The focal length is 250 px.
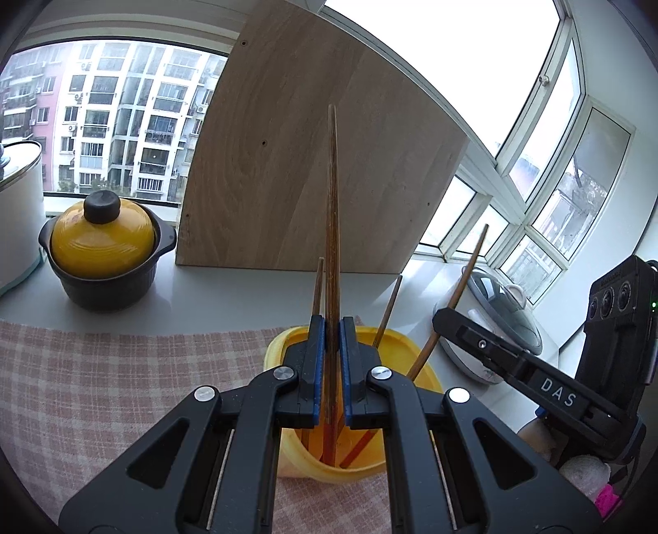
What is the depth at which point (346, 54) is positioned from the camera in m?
0.275

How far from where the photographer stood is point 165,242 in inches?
10.11

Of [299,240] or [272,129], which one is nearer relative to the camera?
[272,129]

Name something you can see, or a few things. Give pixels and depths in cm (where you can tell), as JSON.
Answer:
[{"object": "pink checked cloth", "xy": [103, 390]}, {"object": "white cooker", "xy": [506, 321], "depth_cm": 39.8}, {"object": "yellow-lidded black pot", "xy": [103, 255]}, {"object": "yellow cup", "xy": [276, 353], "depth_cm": 15.2}, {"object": "large wooden board", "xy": [313, 164], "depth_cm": 36.5}]

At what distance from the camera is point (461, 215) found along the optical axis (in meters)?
0.914

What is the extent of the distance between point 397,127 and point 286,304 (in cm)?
36.0

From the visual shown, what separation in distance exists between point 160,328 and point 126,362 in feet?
0.218

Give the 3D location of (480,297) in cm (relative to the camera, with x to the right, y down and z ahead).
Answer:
(27.8, 7.1, 40.5)

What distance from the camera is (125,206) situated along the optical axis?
232 millimetres

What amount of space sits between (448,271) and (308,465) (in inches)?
36.32

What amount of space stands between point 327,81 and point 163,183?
1.101ft

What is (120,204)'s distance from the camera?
0.212 metres

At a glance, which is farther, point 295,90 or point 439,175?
point 439,175

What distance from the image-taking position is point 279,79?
0.264 meters

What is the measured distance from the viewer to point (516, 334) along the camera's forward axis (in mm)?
348

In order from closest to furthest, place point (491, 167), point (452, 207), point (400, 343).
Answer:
point (400, 343)
point (491, 167)
point (452, 207)

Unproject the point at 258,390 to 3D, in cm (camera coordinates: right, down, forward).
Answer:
(-2.2, 4.1, 6.9)

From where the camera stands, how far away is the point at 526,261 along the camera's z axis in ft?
4.360
